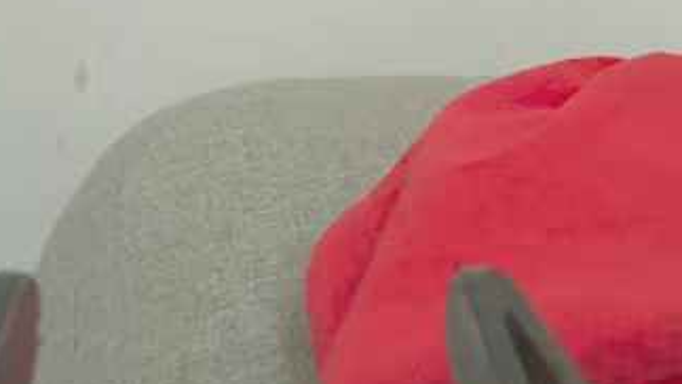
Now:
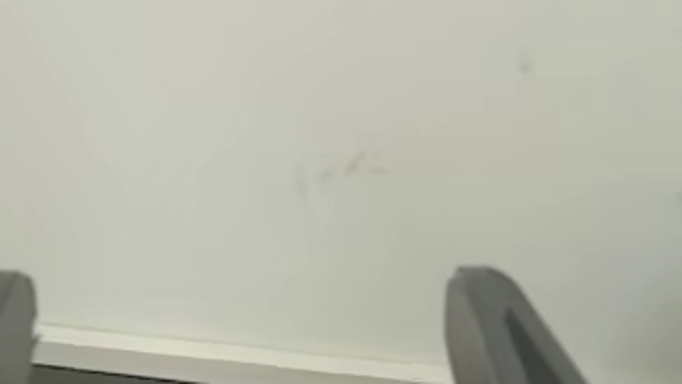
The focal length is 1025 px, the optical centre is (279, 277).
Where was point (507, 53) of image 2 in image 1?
out of view
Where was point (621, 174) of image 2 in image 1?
out of view
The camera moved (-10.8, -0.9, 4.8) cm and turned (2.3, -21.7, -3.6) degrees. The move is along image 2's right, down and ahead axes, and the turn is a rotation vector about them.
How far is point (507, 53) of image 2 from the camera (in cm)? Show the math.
Same point in image 1: out of view, so can't triangulate
Depth ≈ 50.2 cm
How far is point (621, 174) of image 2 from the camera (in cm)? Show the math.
Same point in image 1: out of view, so can't triangulate
Depth ≈ 52.4 cm
